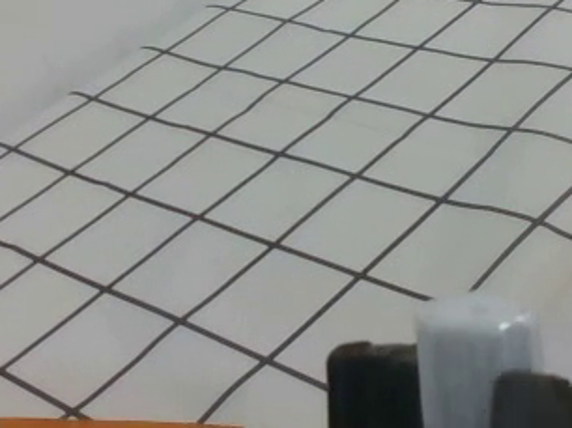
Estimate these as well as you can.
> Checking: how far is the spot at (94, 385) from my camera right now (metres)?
0.351 metres.
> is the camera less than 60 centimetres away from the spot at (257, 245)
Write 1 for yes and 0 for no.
1
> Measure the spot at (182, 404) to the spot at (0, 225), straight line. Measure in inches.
5.6 inches.
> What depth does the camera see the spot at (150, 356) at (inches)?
14.1 inches.
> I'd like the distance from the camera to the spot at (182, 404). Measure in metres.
0.336 metres.
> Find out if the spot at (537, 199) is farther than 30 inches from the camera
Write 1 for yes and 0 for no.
0
